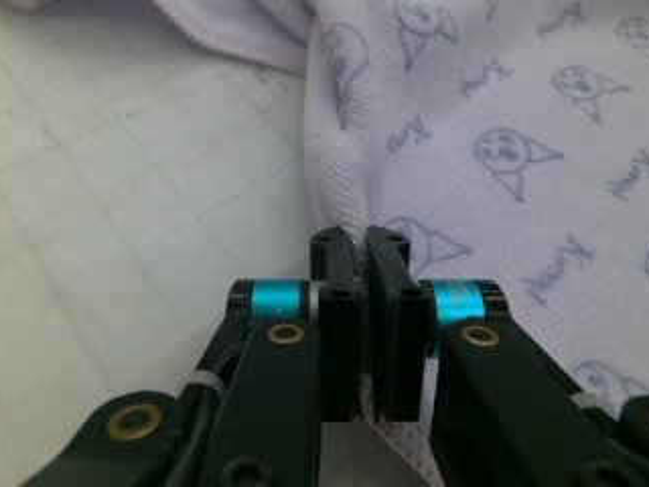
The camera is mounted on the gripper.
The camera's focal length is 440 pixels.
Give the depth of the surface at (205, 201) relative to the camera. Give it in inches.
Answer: 5.0 inches, roughly.
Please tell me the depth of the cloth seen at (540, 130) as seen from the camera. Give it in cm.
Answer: Estimated at 15.4 centimetres.
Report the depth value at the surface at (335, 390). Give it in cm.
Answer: 7.9 centimetres from the camera.
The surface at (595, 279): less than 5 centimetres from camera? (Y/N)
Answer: N
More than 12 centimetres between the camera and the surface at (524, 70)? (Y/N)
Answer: Y
